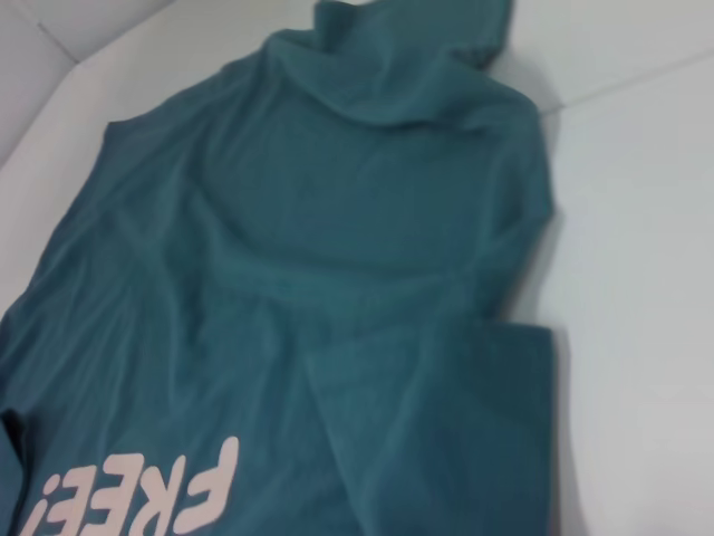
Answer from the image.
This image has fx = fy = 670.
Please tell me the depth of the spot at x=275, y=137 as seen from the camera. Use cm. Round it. 54 cm
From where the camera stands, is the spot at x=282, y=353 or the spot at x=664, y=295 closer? the spot at x=664, y=295
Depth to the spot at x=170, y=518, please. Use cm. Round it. 34 cm
